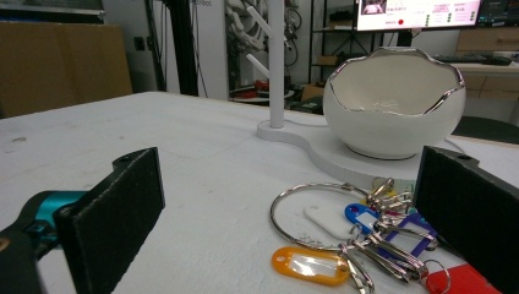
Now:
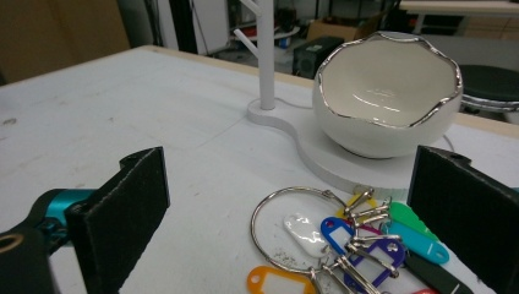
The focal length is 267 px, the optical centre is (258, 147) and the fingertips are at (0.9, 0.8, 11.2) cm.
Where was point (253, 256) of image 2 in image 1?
[276, 240]
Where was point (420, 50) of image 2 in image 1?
[419, 61]
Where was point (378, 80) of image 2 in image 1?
[383, 92]
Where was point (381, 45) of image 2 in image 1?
[383, 60]
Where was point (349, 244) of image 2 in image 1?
[378, 222]
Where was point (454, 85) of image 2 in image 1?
[456, 81]
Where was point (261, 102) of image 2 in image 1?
[270, 122]
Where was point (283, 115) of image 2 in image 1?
[293, 131]
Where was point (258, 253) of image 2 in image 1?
[280, 236]
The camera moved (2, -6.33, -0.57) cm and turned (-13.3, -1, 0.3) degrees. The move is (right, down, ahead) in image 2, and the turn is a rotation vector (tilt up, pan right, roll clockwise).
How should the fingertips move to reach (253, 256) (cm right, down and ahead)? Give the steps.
Match in image 1: (276, 240)
Lens distortion: small
Without the rotation = (276, 240) rotated by (13.3, 1, -0.3) degrees = (280, 175)
Disparity in y = 175 - 256 = -81 px
Pixels from centre = 175 - 147 = 28 px
Depth = (focal length × move down - pixels from centre × move ahead) / disparity = (267 × (-6.33) - 28 × (-0.57)) / (-81) = (-1690.11 - (-15.96)) / (-81) = -1674.15 / (-81) = 20.7 cm
Right of the camera = (x - centre x) × depth / focal length = (253 - 258) × 20.7 / 267 = -0.4 cm
Down from the camera = (y - centre y) × depth / focal length = (256 - 147) × 20.7 / 267 = 8.5 cm
Offset = (right, down, depth) - fingertips = (-0.4, 8.5, 20.7) - (0.9, 0.8, 11.2) = (-1.3, 7.7, 9.5) cm
Between the fingers? no
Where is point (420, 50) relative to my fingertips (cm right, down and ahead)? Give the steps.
Match in image 1: (419, 61)
Lens distortion: small
Without the rotation = (419, 61) rotated by (13.3, 1, -0.3) degrees = (444, -17)
Disparity in y = -17 - 50 = -67 px
Pixels from centre = -17 - 147 = -164 px
Depth = (focal length × move down - pixels from centre × move ahead) / disparity = (267 × (-6.33) - (-164) × (-0.57)) / (-67) = (-1690.11 - 93.48) / (-67) = -1783.59 / (-67) = 26.6 cm
Right of the camera ≈ 16.4 cm
Down from the camera ≈ -9.8 cm
Offset = (right, down, depth) - fingertips = (16.4, -9.8, 26.6) - (0.9, 0.8, 11.2) = (15.5, -10.6, 15.4) cm
Between the fingers? no
